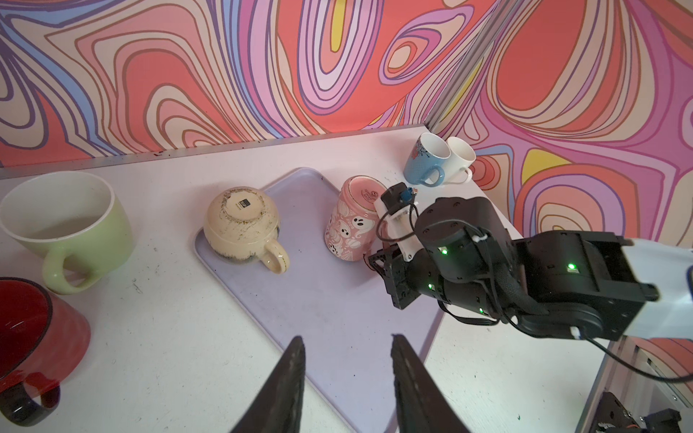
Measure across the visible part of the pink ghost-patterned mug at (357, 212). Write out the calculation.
True size ≈ 14.2 cm
Edges: (341, 259), (371, 177)
Apparent size = √((371 − 341)² + (259 − 177)²) = 87 px
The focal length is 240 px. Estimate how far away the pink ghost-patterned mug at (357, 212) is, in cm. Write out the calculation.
Depth = focal length × true size ÷ apparent size = 240 × 14.2 ÷ 87 = 39.2 cm
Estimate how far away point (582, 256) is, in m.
0.207
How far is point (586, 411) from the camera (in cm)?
43.3
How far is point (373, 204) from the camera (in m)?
0.355
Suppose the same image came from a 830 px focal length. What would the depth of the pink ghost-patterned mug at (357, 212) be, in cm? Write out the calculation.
Depth = focal length × true size ÷ apparent size = 830 × 14.2 ÷ 87 = 135.5 cm
